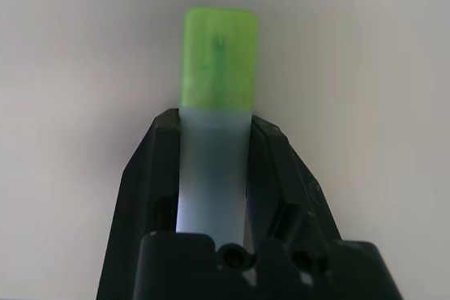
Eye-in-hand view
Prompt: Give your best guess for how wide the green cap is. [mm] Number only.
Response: 25

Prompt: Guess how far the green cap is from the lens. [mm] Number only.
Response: 107

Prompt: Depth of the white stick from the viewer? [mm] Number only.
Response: 109

